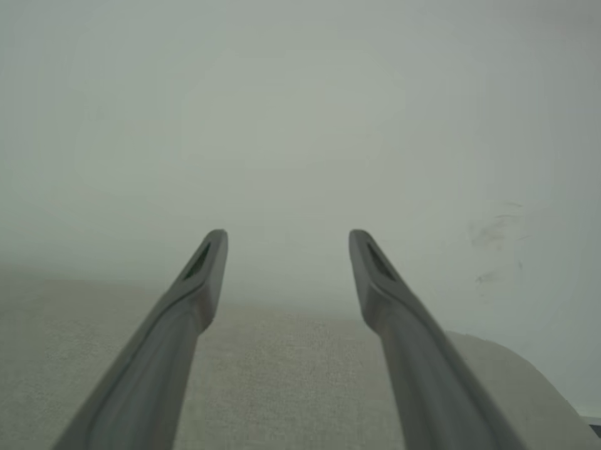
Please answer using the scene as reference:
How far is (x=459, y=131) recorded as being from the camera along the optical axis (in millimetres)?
505

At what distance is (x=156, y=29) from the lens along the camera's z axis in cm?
48.8

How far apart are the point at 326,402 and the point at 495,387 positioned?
0.204 metres

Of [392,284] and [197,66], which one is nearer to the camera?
[392,284]

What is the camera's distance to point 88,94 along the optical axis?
20.93 inches

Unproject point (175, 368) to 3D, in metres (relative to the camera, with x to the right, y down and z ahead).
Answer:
(-0.028, 0.032, 0.066)

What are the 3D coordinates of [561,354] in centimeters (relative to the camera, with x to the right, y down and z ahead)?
(52.9, 26.3, 62.6)

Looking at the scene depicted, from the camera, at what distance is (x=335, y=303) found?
2.058 ft

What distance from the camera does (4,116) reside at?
0.558 meters

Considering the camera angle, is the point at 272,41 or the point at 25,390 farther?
the point at 272,41

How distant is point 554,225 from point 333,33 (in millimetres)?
499

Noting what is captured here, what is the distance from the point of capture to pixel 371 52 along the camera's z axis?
0.477 metres

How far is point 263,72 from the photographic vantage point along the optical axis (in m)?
0.498

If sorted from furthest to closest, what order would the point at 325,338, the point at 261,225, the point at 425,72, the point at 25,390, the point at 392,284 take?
1. the point at 261,225
2. the point at 425,72
3. the point at 325,338
4. the point at 25,390
5. the point at 392,284

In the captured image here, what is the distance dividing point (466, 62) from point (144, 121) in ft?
1.801

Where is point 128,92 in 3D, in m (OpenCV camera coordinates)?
(-0.310, -0.240, 0.526)

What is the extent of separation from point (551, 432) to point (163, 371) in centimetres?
41.1

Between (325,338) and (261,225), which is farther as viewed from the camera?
(261,225)

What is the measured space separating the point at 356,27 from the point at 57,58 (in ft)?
1.753

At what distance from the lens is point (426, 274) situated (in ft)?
1.943

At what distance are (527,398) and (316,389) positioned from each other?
0.245m

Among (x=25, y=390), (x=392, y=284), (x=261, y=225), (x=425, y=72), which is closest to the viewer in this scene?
(x=392, y=284)

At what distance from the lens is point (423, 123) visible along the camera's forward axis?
0.505 m
